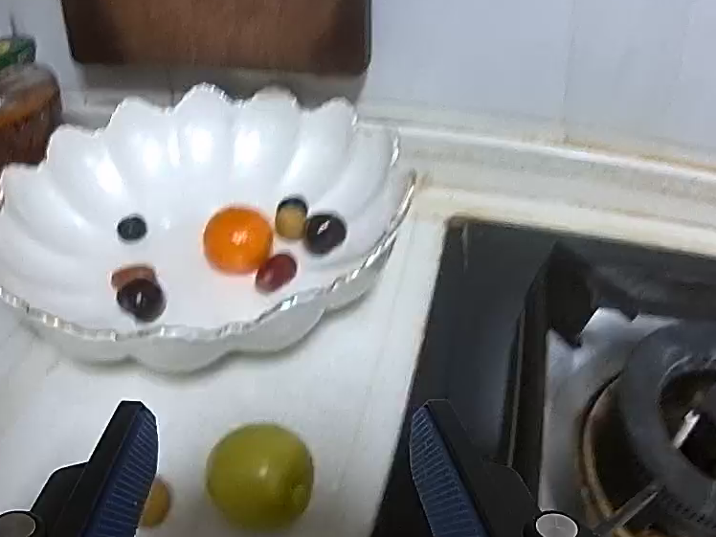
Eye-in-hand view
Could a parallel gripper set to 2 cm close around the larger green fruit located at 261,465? no
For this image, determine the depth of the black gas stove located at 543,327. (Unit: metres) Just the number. 0.269
